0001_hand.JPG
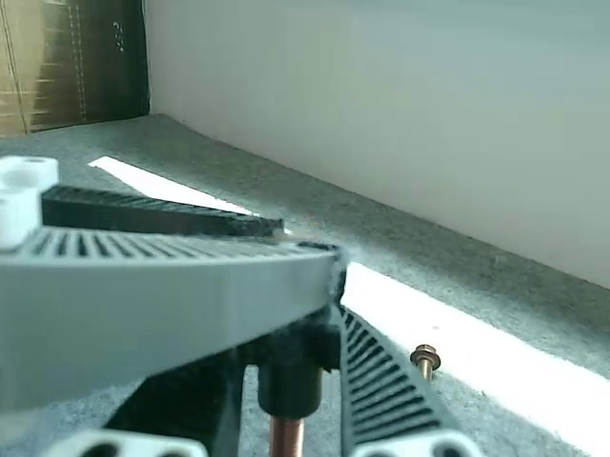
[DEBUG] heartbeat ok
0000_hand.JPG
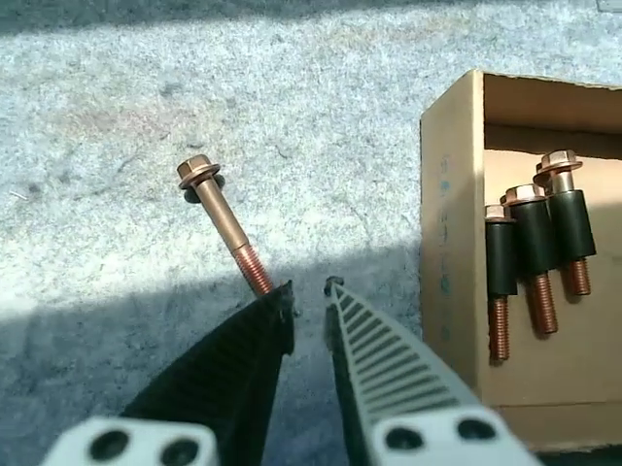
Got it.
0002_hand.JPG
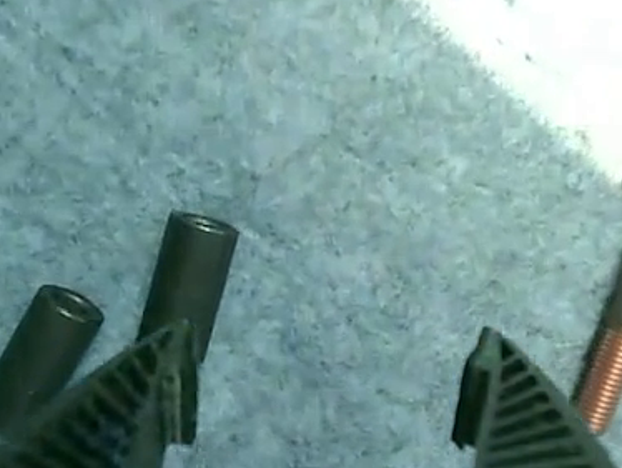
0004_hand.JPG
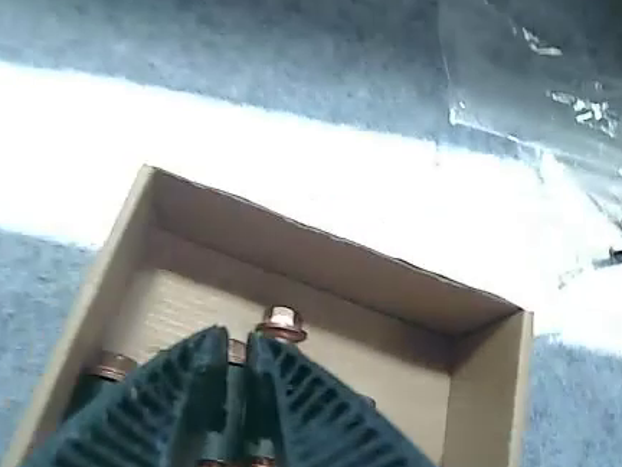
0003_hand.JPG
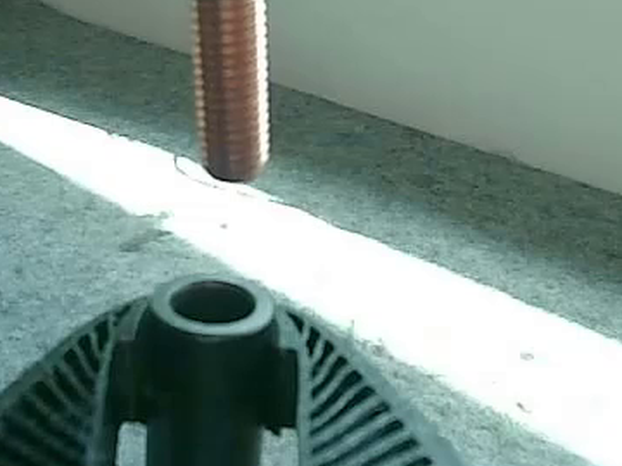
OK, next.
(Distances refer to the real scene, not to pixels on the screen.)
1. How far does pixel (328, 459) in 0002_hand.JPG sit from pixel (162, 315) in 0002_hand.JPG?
approx. 5.9 cm
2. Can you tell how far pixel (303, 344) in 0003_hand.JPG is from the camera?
approx. 11.7 cm
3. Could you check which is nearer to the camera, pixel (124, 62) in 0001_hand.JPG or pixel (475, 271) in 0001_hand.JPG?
pixel (475, 271) in 0001_hand.JPG
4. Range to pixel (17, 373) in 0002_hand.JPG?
approx. 17.7 cm
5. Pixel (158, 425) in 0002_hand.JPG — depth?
approx. 11.2 cm
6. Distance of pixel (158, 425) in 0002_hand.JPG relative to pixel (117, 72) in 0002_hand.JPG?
approx. 10.3 cm
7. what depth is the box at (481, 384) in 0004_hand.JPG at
approx. 25.2 cm
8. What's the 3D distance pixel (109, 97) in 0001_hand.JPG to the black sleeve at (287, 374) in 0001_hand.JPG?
approx. 72.9 cm
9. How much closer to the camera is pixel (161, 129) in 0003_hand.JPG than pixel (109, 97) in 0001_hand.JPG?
21.6 cm
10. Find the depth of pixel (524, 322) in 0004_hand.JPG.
approx. 23.9 cm
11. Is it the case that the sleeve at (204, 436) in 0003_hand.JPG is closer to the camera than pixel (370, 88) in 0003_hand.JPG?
yes
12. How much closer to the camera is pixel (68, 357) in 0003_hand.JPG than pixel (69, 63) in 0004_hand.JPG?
17.5 cm
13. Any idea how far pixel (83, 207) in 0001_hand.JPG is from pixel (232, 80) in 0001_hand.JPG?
approx. 55.2 cm
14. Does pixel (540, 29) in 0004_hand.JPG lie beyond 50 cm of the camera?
no
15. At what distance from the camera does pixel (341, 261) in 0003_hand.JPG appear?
approx. 38.4 cm
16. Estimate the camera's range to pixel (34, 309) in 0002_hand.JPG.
approx. 17.7 cm
